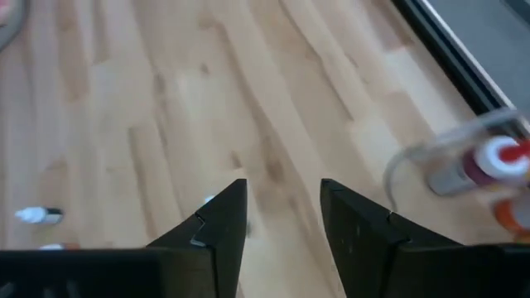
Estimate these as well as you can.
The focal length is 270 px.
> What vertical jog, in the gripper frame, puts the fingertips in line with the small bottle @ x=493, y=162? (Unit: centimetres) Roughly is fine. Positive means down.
2
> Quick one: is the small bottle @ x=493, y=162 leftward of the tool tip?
No
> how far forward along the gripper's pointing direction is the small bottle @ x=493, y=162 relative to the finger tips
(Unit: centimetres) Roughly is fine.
8
